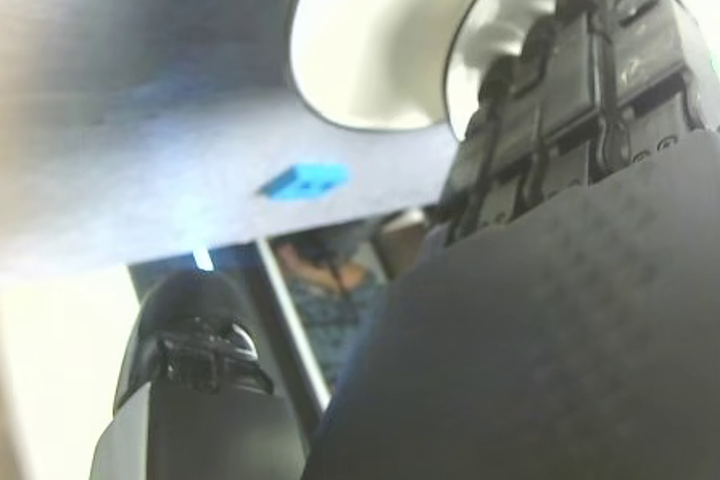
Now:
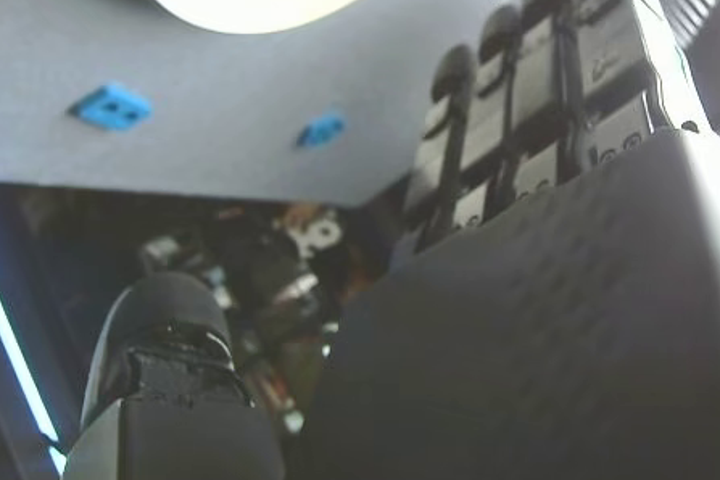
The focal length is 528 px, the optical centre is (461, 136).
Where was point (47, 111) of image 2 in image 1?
[234, 199]
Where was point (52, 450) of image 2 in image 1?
hidden
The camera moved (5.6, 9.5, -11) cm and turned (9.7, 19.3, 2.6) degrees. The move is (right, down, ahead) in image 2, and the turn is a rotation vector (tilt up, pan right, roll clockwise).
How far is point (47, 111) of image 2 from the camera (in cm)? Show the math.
Same point in image 1: (234, 199)
Lens distortion: small
Corrected for the turn = (234, 199) rotated by (-9.7, -19.3, -2.6) degrees = (-35, 340)
Parallax in y = 340 − 111 = 229 px
Pixels from centre = 340 − 136 = 204 px
Depth = (focal length × move down − pixels from centre × move ahead) / parallax = (528 × 9.5 − 204 × (-11)) / 229 = (5016 − (-2244)) / 229 = 7260 / 229 = 31.7 cm
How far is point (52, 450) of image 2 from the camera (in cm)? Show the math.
Same point in image 1: hidden, so can't triangulate
Estimated depth ≈ 46.3 cm
